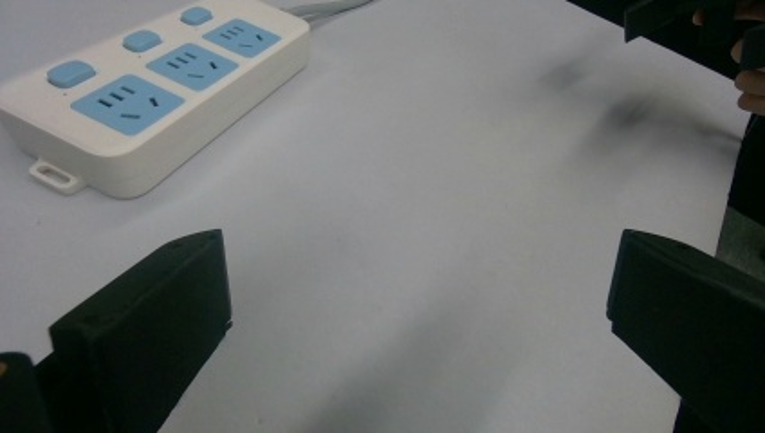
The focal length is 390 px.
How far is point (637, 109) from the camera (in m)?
0.359
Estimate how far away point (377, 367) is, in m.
0.159
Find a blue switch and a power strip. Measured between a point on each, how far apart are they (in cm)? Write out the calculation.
Blue switch: at (73, 71), depth: about 18.0 cm
Power strip: at (116, 112), depth: about 17.2 cm
Offset in the image plane: about 3.3 cm
Depth offset = 18.0 - 17.2 = 0.8 cm
Straight-line distance = sqrt(offset in the image plane^2 + depth offset^2) = sqrt(3.3^2 + 0.8^2) = 3.4 cm
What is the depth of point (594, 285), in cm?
21.3
